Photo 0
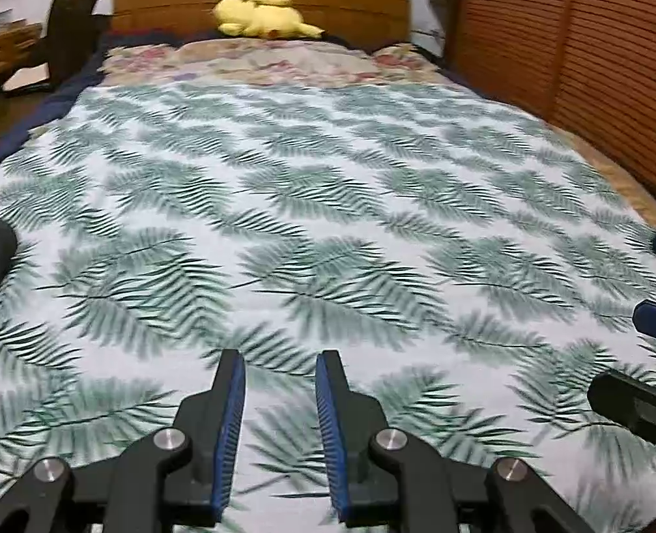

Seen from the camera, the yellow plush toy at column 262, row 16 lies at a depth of 142.9cm.
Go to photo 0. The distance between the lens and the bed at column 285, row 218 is 47.4cm.
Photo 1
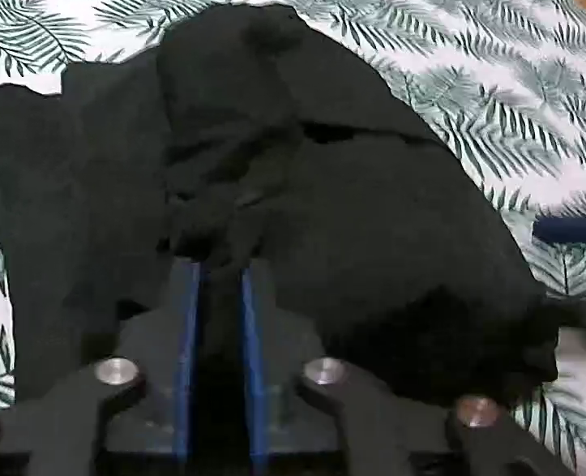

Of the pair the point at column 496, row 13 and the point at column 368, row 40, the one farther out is the point at column 496, row 13.
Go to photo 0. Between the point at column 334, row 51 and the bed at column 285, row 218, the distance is 127.1cm.
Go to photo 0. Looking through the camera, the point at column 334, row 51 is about 145.0cm away.
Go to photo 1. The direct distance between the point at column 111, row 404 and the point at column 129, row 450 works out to 0.9cm.
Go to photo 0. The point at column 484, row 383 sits 30.2cm from the camera.
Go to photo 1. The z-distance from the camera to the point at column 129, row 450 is 6.7cm.
